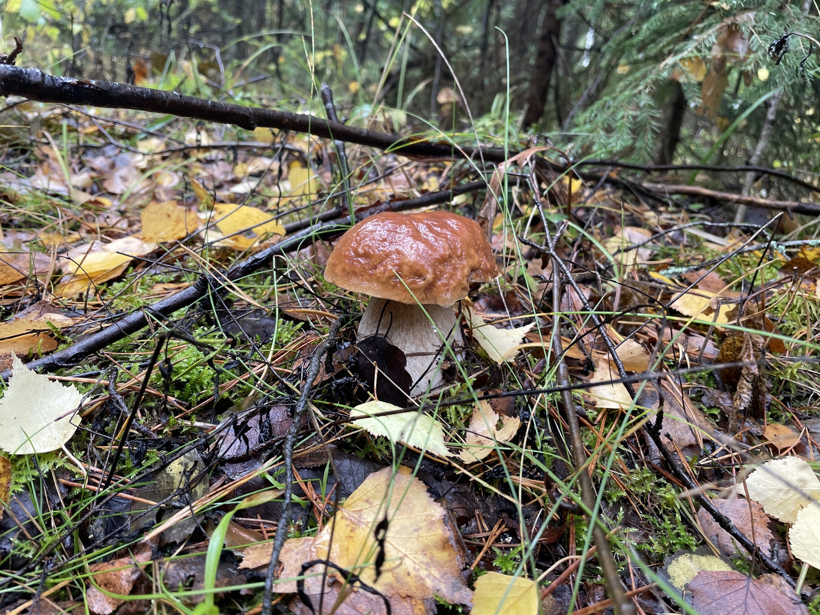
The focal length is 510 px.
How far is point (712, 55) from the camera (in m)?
0.351
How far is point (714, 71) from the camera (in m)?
0.369
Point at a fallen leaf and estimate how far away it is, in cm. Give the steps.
Position in the image: (403, 541)
Endpoints: (248, 548), (454, 548)
Apparent size = 454 - 248 = 206 px
Real size ≈ 7.7 cm
Depth = focal length × real size / apparent size = 510 × 7.7 / 206 = 19.1 cm
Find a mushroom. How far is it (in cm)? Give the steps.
Position in the image: (413, 282)
Endpoints: (403, 215), (426, 390)
Apparent size = √((426 - 403)² + (390 - 215)²) = 177 px
Real size ≈ 8.5 cm
Depth = focal length × real size / apparent size = 510 × 8.5 / 177 = 24.5 cm
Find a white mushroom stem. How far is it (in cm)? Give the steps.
Position in the image: (415, 337)
Endpoints: (370, 300), (443, 359)
Apparent size = √((443 - 370)² + (359 - 300)²) = 94 px
Real size ≈ 5.0 cm
Depth = focal length × real size / apparent size = 510 × 5.0 / 94 = 27.1 cm
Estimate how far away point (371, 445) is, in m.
0.227
